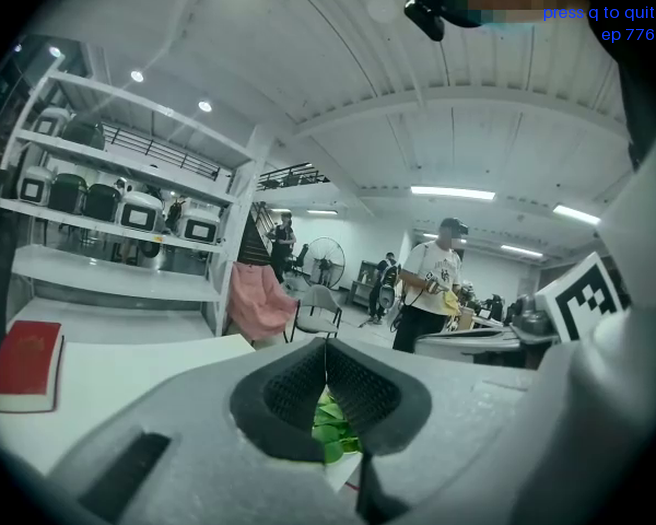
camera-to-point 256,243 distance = 5.04 m
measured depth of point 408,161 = 2.22 m
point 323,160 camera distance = 2.57 m
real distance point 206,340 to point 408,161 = 3.09 m
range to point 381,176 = 2.94 m
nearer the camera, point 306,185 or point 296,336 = Point 296,336
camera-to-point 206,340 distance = 0.49 m
